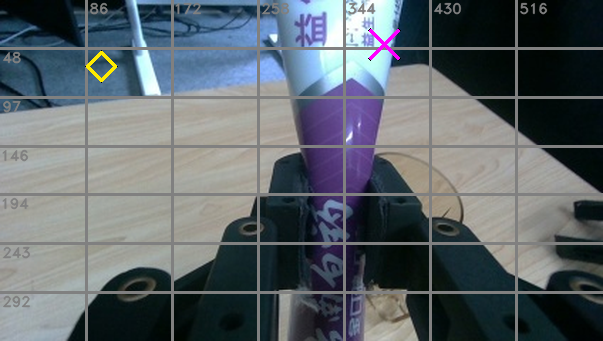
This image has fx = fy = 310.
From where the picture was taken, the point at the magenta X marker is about 80 millimetres away.
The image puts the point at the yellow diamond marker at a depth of 1415 millimetres.
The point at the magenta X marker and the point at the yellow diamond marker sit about 1697 millimetres from each other.
